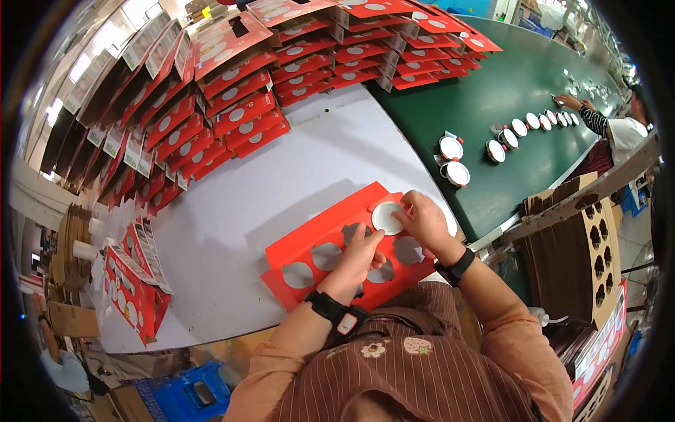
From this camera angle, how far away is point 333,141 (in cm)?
62.4

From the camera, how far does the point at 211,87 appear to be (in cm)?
36.5

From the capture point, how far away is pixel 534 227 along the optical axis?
344mm

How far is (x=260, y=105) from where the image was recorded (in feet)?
1.54

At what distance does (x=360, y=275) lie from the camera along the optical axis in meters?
0.38

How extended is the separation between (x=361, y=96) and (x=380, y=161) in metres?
0.28

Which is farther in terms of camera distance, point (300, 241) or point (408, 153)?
point (408, 153)

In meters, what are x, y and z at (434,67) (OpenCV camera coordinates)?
(0.331, -0.516, 0.557)

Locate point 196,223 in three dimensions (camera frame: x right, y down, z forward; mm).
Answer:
(-481, 19, 617)

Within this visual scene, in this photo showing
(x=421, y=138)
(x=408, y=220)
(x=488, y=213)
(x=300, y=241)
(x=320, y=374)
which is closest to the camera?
(x=320, y=374)

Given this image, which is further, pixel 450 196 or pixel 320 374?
pixel 450 196

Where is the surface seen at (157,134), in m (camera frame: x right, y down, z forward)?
(-0.444, -0.203, 0.360)

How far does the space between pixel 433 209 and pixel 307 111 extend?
0.53 metres

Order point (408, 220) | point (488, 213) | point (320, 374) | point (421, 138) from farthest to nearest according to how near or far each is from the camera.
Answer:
1. point (421, 138)
2. point (488, 213)
3. point (408, 220)
4. point (320, 374)

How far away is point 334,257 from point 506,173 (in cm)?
58.9

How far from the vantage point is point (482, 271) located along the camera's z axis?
31.4 centimetres

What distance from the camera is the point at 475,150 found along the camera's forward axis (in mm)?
560

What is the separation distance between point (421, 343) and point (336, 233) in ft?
0.92

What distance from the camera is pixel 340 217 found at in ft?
1.55

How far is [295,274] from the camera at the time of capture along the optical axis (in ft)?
1.66

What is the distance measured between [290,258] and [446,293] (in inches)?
16.02

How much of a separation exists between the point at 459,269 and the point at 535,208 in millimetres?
384

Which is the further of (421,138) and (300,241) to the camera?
(421,138)
